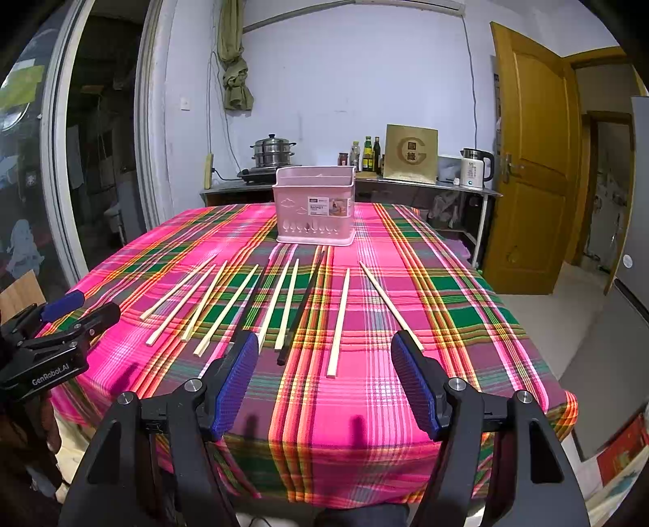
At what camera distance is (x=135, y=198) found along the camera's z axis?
143.0cm

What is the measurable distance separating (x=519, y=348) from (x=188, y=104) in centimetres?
172.6

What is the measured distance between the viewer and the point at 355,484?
0.163m

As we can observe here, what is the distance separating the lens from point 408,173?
122.8 cm

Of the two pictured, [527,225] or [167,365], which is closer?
[167,365]

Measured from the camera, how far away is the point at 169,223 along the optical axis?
2.190 ft

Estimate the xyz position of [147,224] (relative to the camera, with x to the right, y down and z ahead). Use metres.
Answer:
(-1.081, -0.295, 1.246)

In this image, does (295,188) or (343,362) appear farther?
(295,188)

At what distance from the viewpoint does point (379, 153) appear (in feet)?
5.076

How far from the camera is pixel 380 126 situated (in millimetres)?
1495

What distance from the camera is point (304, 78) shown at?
4.595 feet

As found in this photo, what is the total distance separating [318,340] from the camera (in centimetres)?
23.7

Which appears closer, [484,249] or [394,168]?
[394,168]

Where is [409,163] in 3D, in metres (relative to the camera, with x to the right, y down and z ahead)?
(0.462, -0.581, 1.198)

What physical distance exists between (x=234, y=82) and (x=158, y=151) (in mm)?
823

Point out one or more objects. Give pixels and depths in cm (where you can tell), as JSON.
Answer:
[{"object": "pink plaid tablecloth", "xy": [325, 426], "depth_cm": 15.5}, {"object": "white kettle", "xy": [475, 168], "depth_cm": 110.4}, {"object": "steel counter", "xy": [406, 185]}, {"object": "steamer pot", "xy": [273, 151], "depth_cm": 140.2}, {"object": "yellow door", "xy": [531, 162]}, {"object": "pink plastic utensil basket", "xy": [314, 207], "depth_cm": 43.0}]

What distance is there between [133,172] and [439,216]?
2.241 meters

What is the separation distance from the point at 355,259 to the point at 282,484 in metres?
0.328
